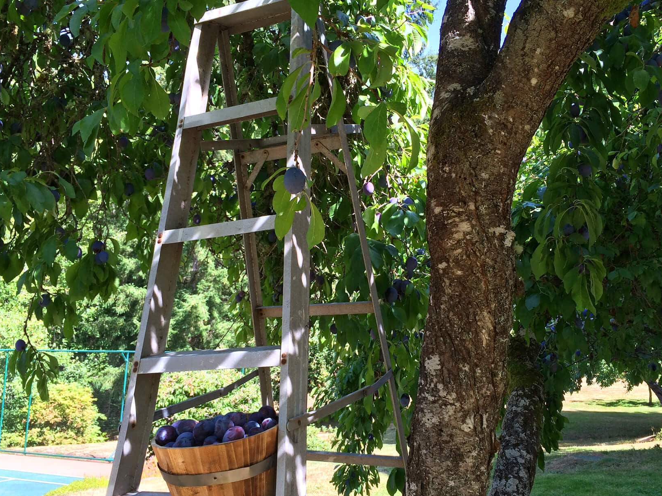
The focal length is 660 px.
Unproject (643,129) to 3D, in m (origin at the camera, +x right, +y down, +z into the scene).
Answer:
(1.93, -0.73, 4.05)

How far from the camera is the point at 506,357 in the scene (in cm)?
165

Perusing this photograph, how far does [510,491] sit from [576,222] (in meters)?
1.46

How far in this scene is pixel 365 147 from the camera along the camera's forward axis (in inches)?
137

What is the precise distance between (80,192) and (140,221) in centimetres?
46

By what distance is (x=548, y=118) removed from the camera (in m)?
2.71

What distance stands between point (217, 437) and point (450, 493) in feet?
1.91

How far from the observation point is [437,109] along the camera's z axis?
5.85ft

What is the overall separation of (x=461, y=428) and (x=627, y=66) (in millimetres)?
1628

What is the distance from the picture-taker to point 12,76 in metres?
3.34

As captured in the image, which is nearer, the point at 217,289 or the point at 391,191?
the point at 391,191

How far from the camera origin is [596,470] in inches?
504

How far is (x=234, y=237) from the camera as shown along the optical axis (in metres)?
4.00

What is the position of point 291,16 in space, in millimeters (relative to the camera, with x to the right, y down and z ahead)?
(-119, -692, 2014)

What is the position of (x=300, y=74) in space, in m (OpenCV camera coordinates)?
(-0.06, -0.36, 1.38)

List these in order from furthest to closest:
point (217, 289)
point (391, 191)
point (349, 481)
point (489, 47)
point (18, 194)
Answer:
point (217, 289)
point (349, 481)
point (391, 191)
point (18, 194)
point (489, 47)

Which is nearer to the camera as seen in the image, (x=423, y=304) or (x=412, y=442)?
(x=412, y=442)

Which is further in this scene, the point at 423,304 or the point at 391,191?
the point at 391,191

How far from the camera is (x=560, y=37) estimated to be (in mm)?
1617

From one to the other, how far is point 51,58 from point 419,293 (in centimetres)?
214

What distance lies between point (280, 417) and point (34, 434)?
13666mm

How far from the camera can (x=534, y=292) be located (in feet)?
9.46

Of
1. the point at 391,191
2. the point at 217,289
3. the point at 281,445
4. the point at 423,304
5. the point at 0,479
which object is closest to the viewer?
the point at 281,445
